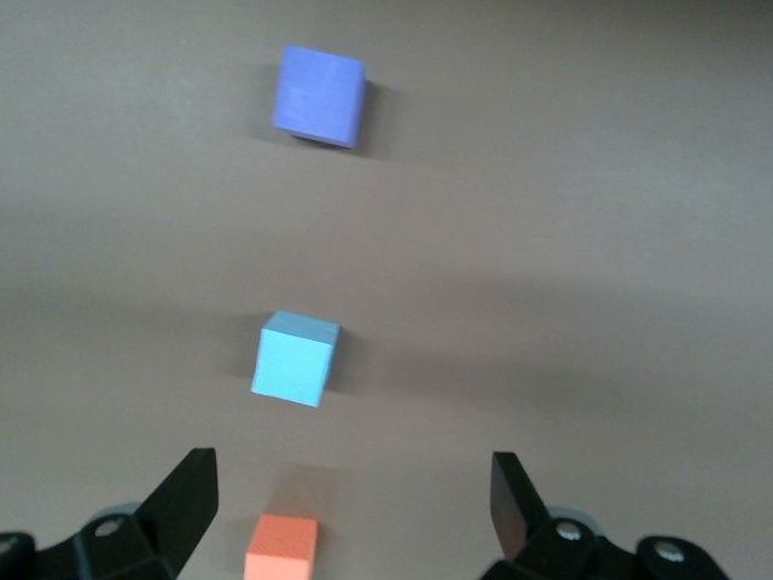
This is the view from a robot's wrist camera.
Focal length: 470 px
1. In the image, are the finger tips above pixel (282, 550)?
yes
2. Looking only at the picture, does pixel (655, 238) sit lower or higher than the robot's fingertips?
higher
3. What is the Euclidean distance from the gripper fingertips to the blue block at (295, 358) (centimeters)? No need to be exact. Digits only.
25
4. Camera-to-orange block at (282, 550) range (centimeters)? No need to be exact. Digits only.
46
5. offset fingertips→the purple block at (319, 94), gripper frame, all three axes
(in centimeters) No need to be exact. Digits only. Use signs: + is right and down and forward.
[-4, -19, +22]
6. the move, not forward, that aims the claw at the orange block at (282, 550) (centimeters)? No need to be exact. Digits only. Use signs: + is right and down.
[-9, +23]
